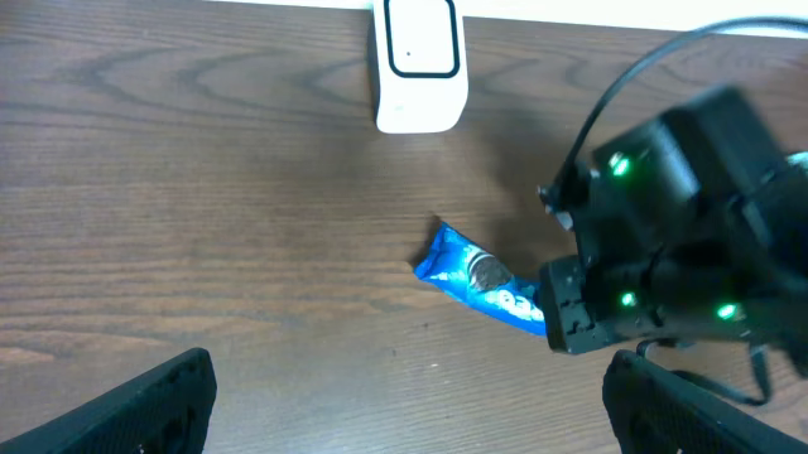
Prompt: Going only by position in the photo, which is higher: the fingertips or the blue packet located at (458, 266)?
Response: the blue packet located at (458, 266)

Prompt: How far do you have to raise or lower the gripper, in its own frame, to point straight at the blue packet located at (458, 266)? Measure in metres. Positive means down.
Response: 0.117

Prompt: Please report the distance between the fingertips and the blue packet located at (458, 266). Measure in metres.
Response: 0.270

